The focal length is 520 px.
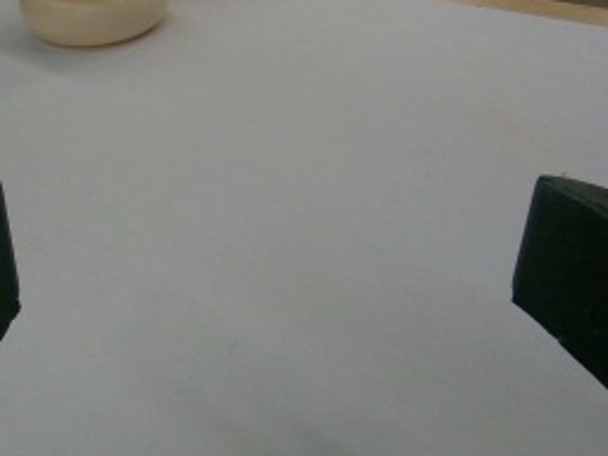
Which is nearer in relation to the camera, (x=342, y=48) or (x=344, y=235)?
(x=344, y=235)

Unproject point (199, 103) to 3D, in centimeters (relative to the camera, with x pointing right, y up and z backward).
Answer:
(-5.7, 6.7, -27.4)

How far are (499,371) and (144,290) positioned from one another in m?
0.115

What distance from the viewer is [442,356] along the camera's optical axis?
16.4cm

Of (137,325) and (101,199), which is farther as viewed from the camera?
(101,199)

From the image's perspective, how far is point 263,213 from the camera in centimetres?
21.0

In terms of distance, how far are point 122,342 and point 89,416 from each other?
0.026m

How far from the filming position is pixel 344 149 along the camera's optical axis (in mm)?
246

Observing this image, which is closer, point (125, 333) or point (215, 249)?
point (125, 333)

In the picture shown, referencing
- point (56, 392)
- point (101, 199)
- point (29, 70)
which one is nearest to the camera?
point (56, 392)

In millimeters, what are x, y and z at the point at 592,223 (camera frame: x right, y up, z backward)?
(42, 1, -84)

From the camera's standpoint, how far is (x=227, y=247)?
195 millimetres

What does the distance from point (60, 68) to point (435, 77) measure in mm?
225

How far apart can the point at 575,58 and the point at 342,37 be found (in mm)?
137

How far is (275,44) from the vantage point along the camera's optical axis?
33.5 cm

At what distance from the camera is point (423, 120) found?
0.875ft

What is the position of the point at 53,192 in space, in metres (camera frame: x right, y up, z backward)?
(-0.110, 0.016, -0.214)

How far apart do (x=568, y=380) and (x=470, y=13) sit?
29.6 centimetres

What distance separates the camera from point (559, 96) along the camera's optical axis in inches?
11.31

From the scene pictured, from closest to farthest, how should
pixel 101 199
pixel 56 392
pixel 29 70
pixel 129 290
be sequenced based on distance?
pixel 56 392 < pixel 129 290 < pixel 101 199 < pixel 29 70

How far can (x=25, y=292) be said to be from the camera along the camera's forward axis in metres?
0.173

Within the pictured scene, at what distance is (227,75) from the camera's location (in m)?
0.301

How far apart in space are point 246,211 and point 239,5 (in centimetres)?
24.1
